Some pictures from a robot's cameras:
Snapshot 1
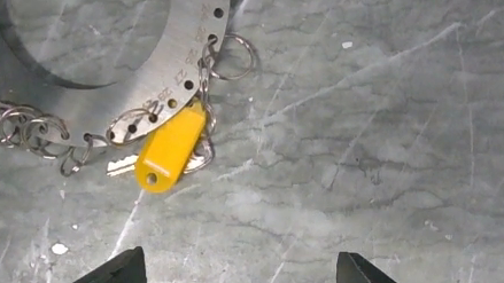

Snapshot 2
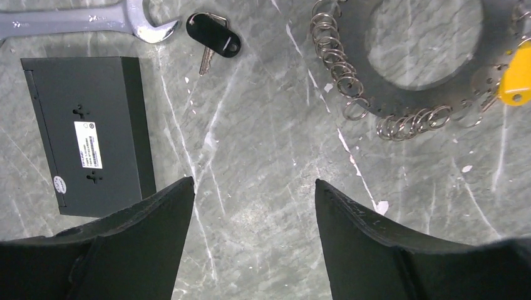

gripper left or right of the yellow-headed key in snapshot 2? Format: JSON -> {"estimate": "left"}
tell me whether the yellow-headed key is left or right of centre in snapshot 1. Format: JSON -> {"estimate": "left"}
